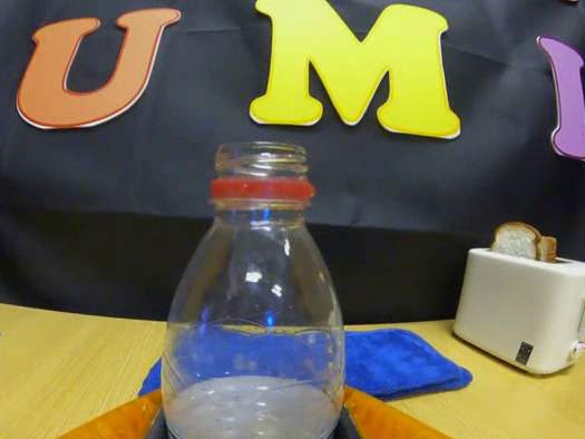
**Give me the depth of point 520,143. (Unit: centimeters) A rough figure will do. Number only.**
53

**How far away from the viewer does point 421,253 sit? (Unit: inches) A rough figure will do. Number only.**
20

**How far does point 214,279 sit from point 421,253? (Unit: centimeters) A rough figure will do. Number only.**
48

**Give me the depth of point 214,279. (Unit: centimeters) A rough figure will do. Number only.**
10

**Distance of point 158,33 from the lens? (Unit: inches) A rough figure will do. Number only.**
20

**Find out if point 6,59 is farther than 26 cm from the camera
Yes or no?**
Yes

